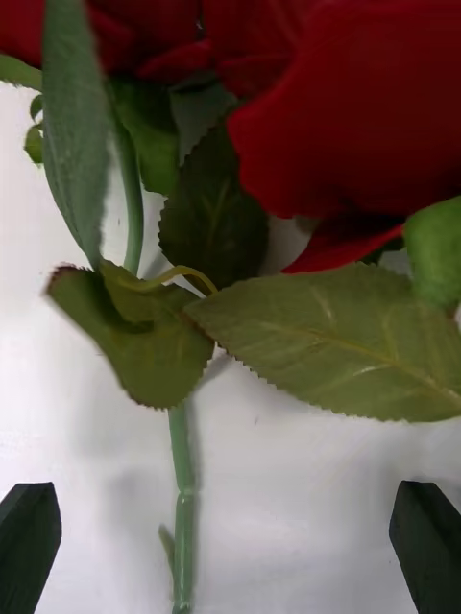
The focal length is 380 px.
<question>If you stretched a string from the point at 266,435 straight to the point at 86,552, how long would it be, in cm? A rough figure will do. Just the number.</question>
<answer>7</answer>
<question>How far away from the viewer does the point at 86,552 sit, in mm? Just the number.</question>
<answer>123</answer>
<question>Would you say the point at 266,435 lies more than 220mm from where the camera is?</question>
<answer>No</answer>
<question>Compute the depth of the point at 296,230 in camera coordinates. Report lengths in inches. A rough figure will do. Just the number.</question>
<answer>4</answer>
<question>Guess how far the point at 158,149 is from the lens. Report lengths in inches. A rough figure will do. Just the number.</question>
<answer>4</answer>
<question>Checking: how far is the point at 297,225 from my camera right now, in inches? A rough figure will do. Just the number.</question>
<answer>4</answer>
